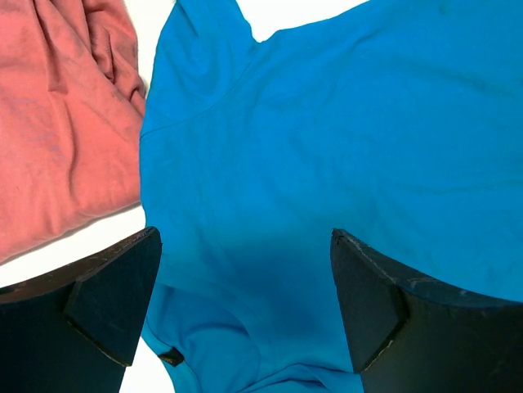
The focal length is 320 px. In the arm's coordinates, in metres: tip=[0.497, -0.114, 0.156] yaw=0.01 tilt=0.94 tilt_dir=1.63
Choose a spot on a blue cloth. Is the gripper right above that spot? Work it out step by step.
Blue cloth: pixel (369, 122)
Going straight down, the gripper lands at: (259, 226)
Offset right in the picture ≈ 0.096 m
Offset up in the picture ≈ 0.091 m
Picture right, in the arm's axes = (cos(yaw), sin(yaw)) = (cos(0.01), sin(0.01)) = (1.000, 0.010)
Picture up, in the arm's axes = (-sin(yaw), cos(yaw)) = (-0.010, 1.000)
Move = offset right · picture right + offset up · picture up = 0.096 · (1.000, 0.010) + 0.091 · (-0.010, 1.000) = (0.095, 0.092) m
Goal = tip + move = (0.497, -0.114) + (0.095, 0.092) = (0.592, -0.022) m
Length of the move = √(0.095² + 0.092²) = 0.132 m
Lined up (within 0.02 m)? 0.132 ≥ 0.02, so no
